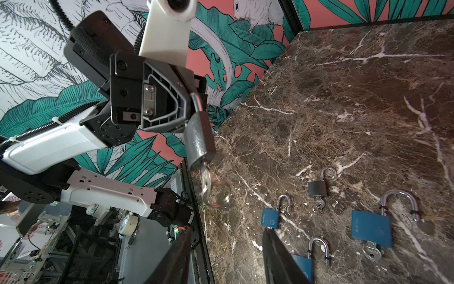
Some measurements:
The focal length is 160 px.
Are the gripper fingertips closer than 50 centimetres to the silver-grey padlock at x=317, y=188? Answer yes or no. Yes.
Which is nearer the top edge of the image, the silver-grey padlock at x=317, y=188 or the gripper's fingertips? The silver-grey padlock at x=317, y=188.
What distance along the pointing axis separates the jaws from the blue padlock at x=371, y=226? Approximately 9.7 centimetres.
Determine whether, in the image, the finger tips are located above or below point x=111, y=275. Above.
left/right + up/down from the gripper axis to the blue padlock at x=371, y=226 21.9 centimetres right; 11.6 centimetres down.
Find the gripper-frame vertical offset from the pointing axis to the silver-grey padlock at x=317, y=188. 12.1 centimetres down.
